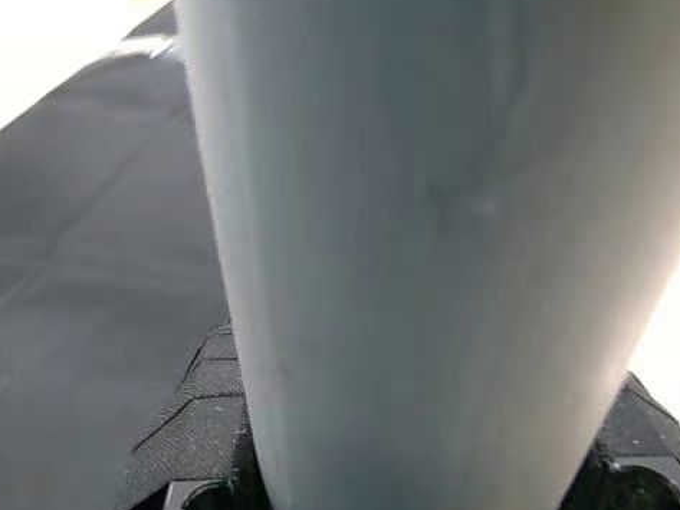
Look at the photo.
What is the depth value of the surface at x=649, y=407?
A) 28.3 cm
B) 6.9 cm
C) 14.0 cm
B
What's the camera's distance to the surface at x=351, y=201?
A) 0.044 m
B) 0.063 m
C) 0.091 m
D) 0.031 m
A
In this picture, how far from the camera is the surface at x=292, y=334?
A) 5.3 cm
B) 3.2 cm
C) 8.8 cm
A
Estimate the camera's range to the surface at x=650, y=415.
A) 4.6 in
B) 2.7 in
B
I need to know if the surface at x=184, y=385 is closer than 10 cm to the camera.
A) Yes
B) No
A
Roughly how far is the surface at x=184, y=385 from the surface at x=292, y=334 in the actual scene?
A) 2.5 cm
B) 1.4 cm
A
